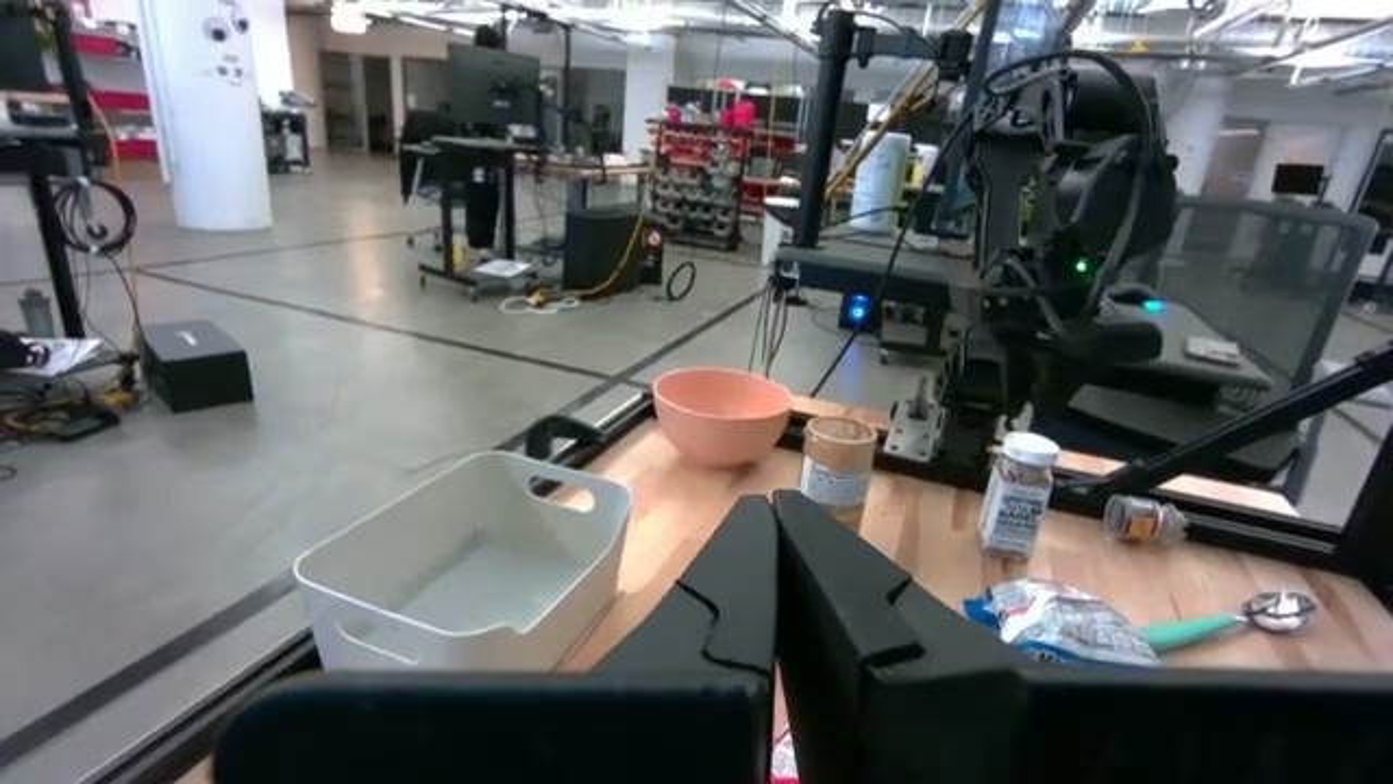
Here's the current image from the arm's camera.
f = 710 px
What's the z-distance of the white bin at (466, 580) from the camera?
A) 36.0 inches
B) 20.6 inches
B) 20.6 inches
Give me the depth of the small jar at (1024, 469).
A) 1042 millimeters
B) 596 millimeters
B) 596 millimeters
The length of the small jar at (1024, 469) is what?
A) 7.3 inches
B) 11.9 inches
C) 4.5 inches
C) 4.5 inches
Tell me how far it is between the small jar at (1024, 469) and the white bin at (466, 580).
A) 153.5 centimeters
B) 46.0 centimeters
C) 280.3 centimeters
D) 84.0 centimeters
B) 46.0 centimeters
